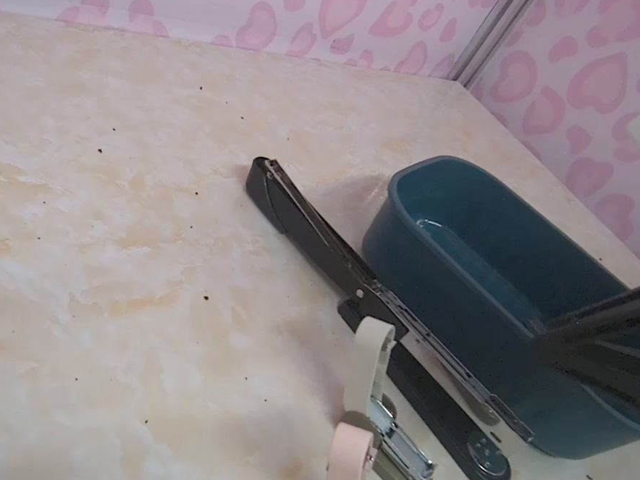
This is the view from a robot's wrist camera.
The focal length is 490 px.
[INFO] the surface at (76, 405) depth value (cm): 23
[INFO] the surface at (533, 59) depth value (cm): 88
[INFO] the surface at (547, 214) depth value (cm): 70
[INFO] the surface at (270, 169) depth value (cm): 42
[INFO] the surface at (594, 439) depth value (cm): 36
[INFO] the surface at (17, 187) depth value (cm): 31
